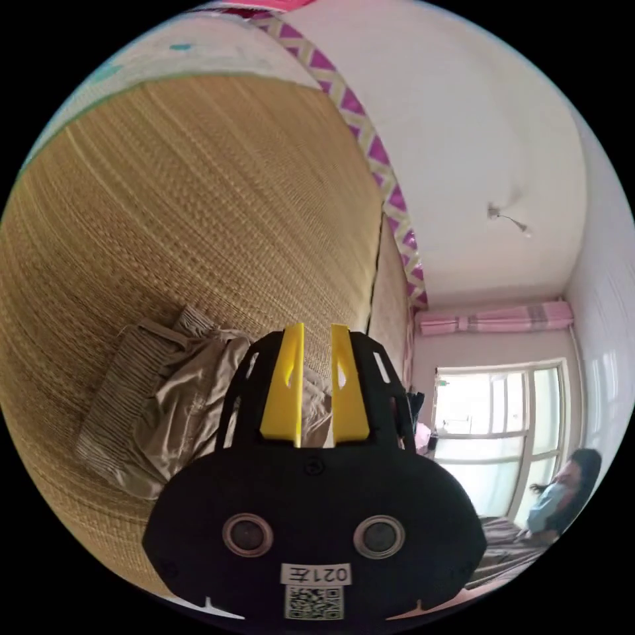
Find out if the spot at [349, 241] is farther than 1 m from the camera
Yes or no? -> no
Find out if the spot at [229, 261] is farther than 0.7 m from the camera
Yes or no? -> no
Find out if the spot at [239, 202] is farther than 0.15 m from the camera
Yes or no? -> yes
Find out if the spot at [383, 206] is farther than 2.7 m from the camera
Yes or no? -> no
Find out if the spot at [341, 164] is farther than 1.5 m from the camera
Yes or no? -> no
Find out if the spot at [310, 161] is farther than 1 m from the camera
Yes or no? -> no
